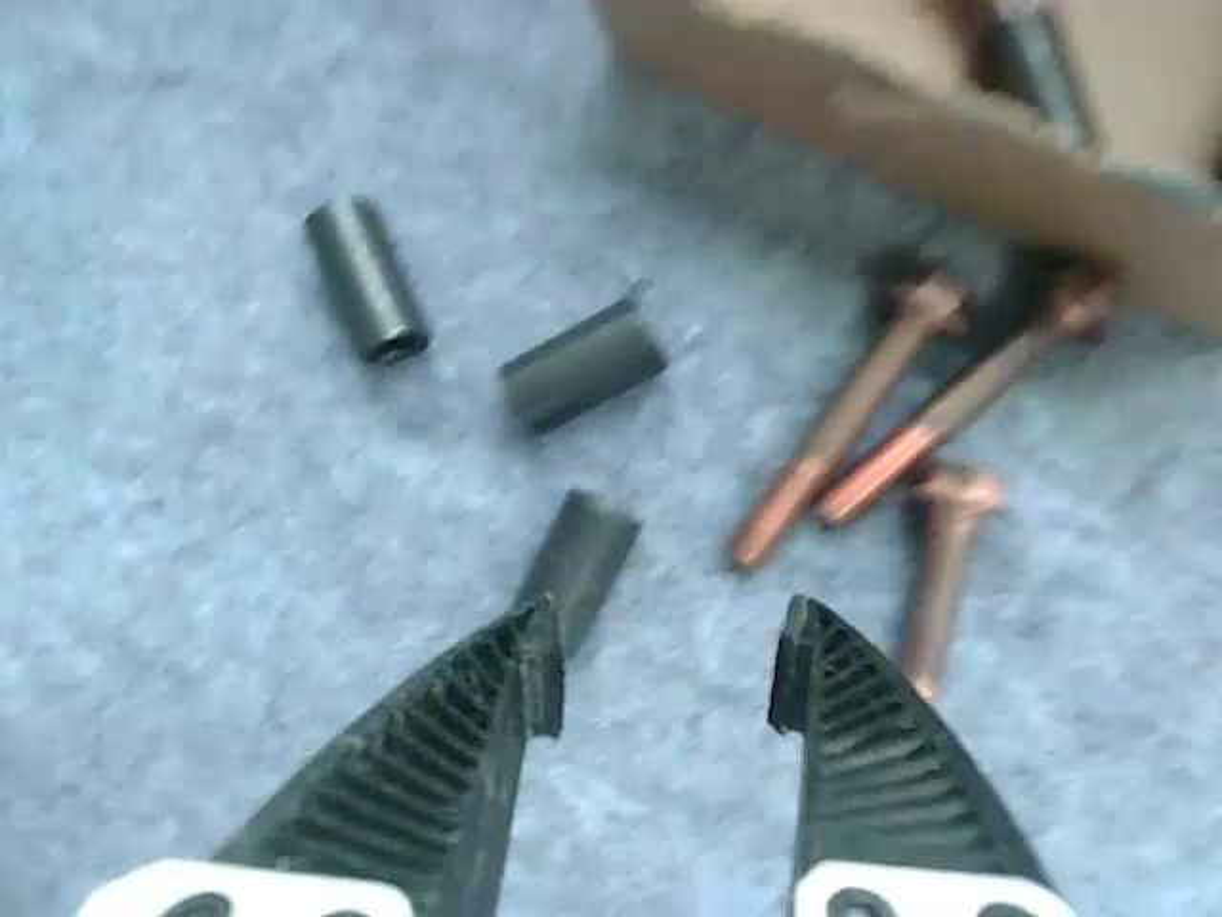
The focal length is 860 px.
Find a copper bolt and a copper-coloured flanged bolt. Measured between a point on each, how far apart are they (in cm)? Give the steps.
Copper bolt: pixel (930, 304), depth ≈ 17.3 cm
Copper-coloured flanged bolt: pixel (1079, 306), depth ≈ 17.2 cm
Difference in the image plane ≈ 2.9 cm
Depth difference = 17.3 - 17.2 = 0.1 cm
Total distance = sqrt(difference in the image plane^2 + depth difference^2) = sqrt(2.9^2 + 0.1^2) = 2.9 cm
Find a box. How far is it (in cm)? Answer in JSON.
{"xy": [867, 77], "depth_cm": 14.7}
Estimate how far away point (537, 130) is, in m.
0.201
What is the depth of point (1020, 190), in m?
0.160
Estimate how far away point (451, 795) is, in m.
0.087
